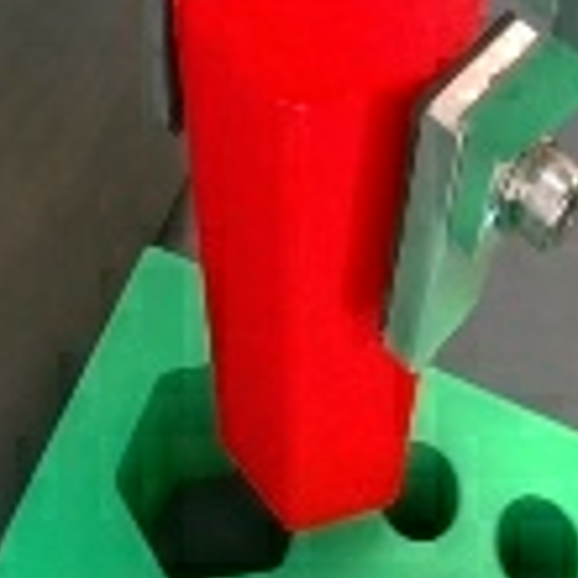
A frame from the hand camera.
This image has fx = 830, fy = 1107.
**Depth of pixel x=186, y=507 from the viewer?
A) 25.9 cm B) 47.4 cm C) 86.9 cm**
A

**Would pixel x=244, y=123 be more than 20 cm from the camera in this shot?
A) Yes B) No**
B

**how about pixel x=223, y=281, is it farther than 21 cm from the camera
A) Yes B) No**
B

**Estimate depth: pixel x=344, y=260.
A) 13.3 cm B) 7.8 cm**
A

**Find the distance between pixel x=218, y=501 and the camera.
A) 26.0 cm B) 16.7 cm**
A

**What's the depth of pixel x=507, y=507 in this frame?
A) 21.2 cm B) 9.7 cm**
A

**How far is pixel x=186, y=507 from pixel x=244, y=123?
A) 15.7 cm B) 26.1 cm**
A

